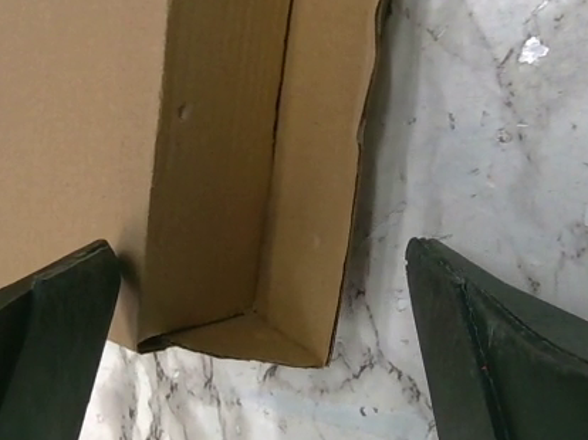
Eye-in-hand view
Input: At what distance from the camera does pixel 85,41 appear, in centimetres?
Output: It's 15.7 cm away.
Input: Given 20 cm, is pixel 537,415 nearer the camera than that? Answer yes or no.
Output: yes
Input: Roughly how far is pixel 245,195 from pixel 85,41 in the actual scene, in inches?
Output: I get 2.5 in.
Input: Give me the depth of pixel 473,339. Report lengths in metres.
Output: Pixel 473,339 sits about 0.105 m away.
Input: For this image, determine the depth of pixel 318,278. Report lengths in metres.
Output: Roughly 0.171 m from the viewpoint.
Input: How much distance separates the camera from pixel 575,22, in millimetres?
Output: Looks like 135 mm.
